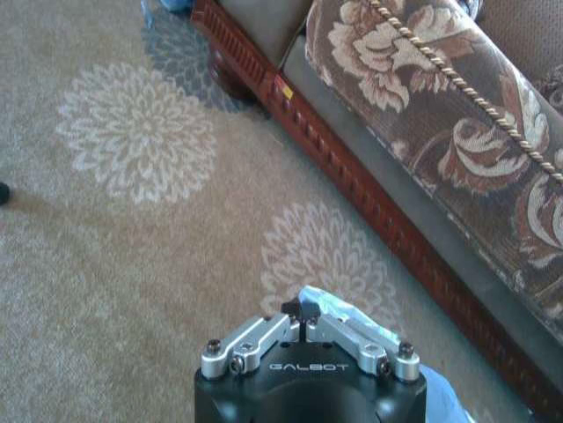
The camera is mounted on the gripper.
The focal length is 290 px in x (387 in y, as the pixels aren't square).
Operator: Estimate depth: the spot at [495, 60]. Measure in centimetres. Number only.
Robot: 52.7
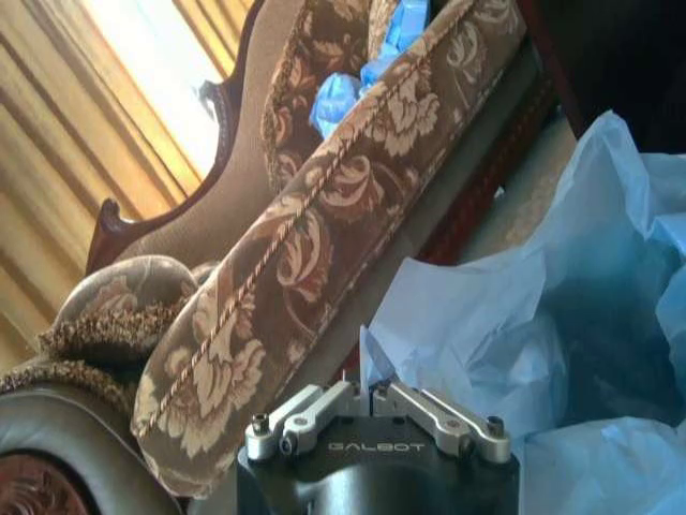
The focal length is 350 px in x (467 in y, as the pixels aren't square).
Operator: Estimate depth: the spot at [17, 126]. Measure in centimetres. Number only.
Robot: 176.7
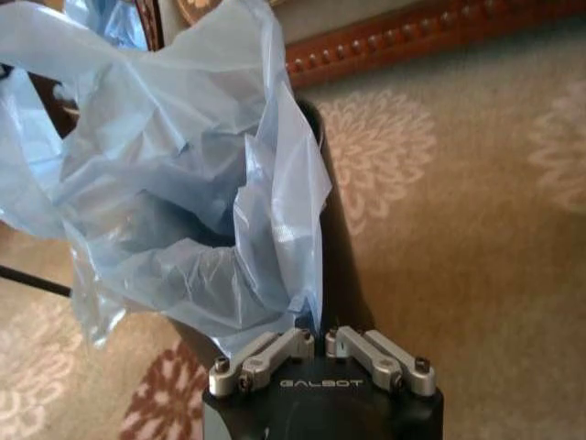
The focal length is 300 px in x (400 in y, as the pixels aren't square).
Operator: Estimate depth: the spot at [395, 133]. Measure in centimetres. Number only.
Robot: 69.1
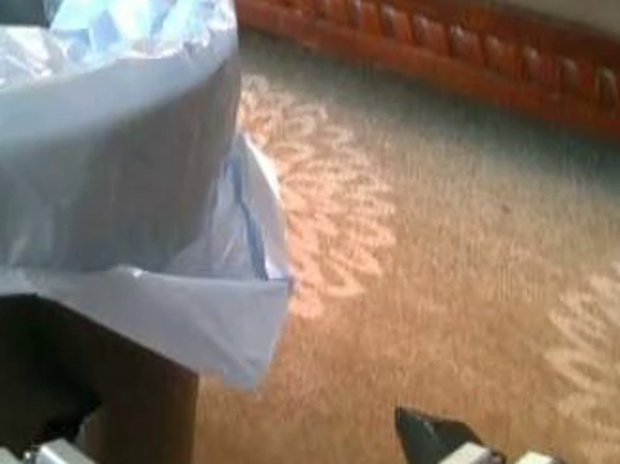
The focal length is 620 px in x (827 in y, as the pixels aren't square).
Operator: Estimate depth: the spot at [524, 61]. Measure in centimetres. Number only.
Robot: 72.6
